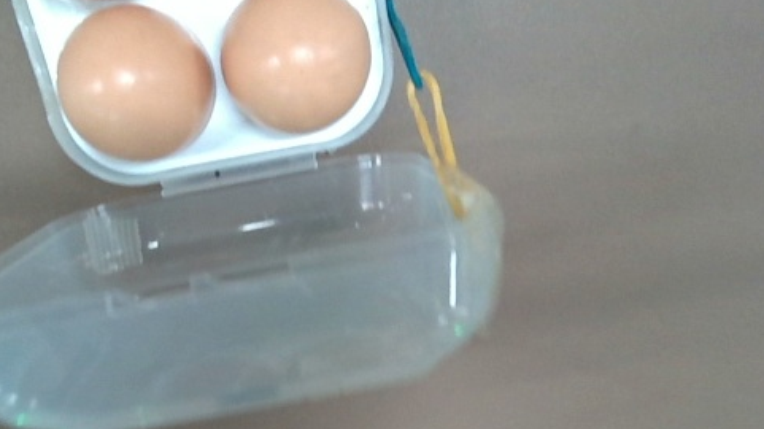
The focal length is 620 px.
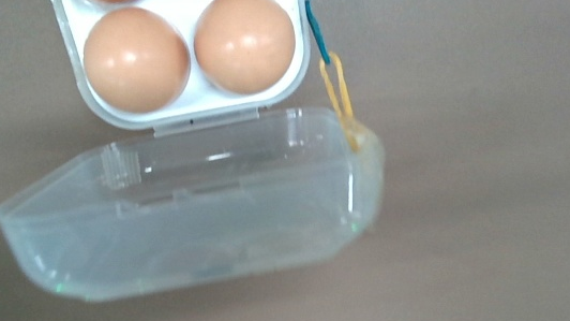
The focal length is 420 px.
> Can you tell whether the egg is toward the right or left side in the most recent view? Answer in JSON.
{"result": "left"}
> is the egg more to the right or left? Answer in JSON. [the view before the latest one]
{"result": "left"}
